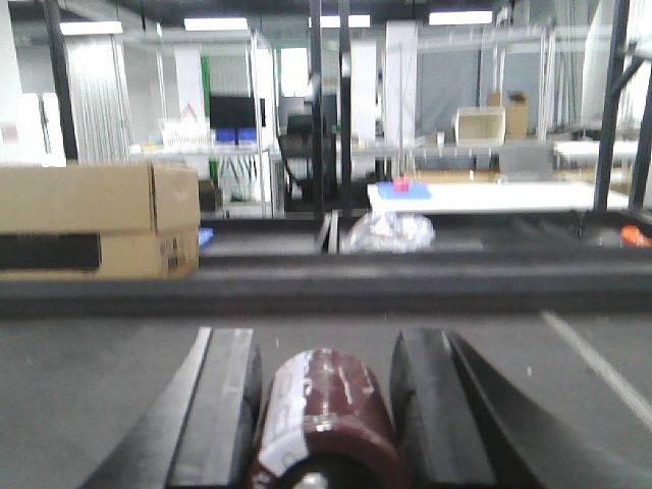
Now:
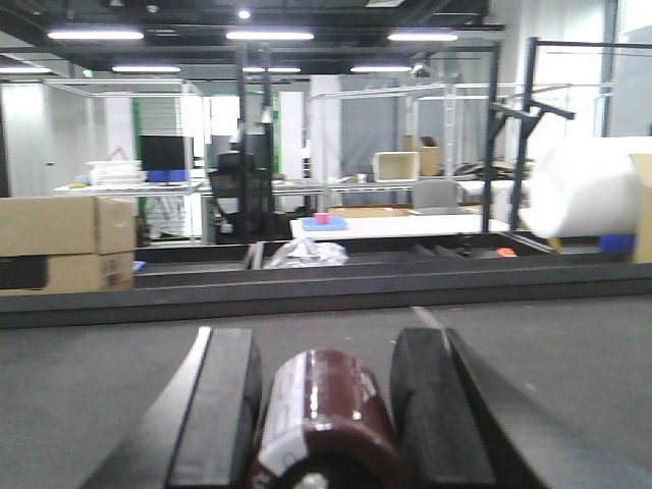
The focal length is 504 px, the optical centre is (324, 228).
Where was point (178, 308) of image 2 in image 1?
[243, 297]
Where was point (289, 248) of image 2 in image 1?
[369, 223]
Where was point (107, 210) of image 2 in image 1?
[165, 181]
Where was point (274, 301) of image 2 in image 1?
[352, 293]
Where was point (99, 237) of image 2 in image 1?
[156, 213]
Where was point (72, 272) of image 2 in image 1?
[128, 252]
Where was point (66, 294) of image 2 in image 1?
[122, 278]
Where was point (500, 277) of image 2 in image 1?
[640, 275]
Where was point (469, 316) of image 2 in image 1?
[598, 324]
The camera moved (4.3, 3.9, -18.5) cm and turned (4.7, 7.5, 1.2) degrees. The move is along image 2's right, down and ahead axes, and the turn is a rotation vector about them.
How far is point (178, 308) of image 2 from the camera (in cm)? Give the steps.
Match in image 1: (243, 297)
Lens distortion: small
Corrected for the turn = (243, 297) rotated by (-4.7, -7.5, -1.2) degrees = (174, 345)
Shift in y = 345 - 308 = 37 px
Pixels from centre = 345 - 228 = 117 px
Depth = (focal length * move down - pixels from centre * move ahead) / shift = (504 * 3.9 - 117 * (-18.5)) / 37 = (1965.6 - (-2164.5)) / 37 = 4130.1 / 37 = 111.6 cm
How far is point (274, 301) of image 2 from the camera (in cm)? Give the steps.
Match in image 1: (352, 293)
Lens distortion: small
Corrected for the turn = (352, 293) rotated by (-4.7, -7.5, -1.2) degrees = (288, 336)
Shift in y = 336 - 301 = 35 px
Pixels from centre = 336 - 228 = 108 px
Depth = (focal length * move down - pixels from centre * move ahead) / shift = (504 * 3.9 - 108 * (-18.5)) / 35 = (1965.6 - (-1998)) / 35 = 3963.6 / 35 = 113.2 cm
